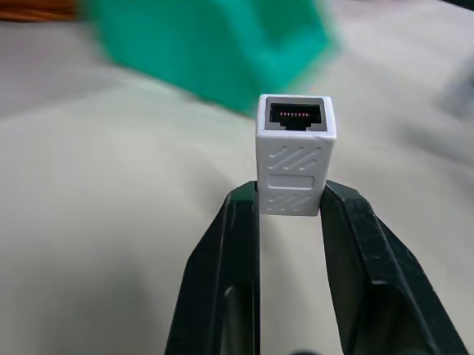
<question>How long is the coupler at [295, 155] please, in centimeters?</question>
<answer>3.7 centimeters</answer>
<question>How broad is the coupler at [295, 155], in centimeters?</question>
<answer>2.0 centimeters</answer>
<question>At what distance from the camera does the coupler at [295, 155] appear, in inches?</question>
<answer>3.5 inches</answer>
